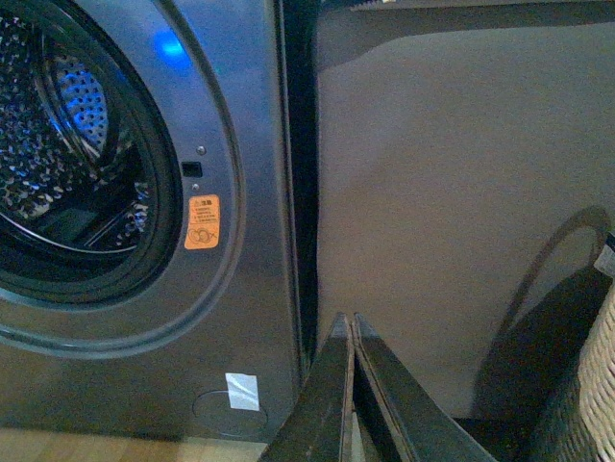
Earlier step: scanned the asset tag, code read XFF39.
Compare the depth of point [75, 154] and the wicker basket located at [586, 386]; which is closer to the camera?
Answer: That's the wicker basket located at [586, 386].
How far is the spot located at [452, 192] from where the picture was taken? Report lengths in mm. Roughly is fine.
Answer: Somewhere near 335 millimetres.
Quick one: depth of the washer located at [251, 144]? Report lengths in mm. Roughly is fine.
Answer: Approximately 323 millimetres.
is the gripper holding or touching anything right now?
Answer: No, the gripper doesn't appear to be holding or touching anything.
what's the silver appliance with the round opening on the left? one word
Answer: Washer
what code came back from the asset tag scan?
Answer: The asset tag code was XFF39.
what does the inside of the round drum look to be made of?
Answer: Perforated metal
